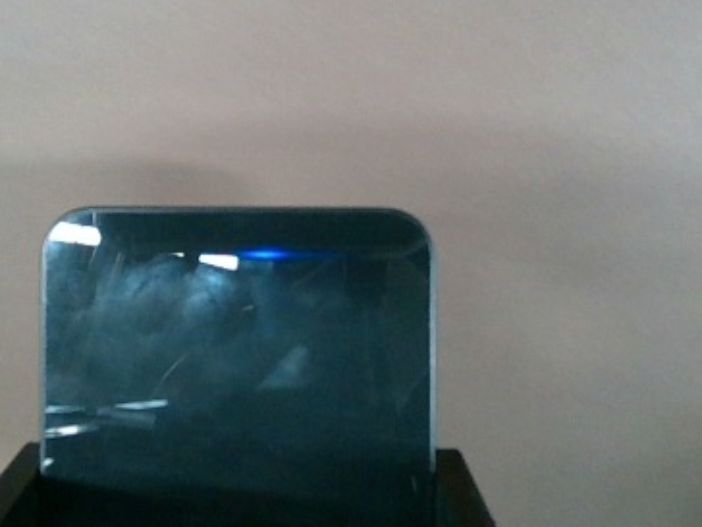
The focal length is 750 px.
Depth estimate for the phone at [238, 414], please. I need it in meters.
Somewhere near 0.140m.
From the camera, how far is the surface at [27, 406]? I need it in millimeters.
221mm.
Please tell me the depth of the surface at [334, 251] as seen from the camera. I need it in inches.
About 5.5in.
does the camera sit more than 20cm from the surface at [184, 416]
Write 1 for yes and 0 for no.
0
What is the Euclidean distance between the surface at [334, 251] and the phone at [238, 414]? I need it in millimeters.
That's roughly 35mm.
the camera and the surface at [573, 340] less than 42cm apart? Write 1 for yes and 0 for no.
1
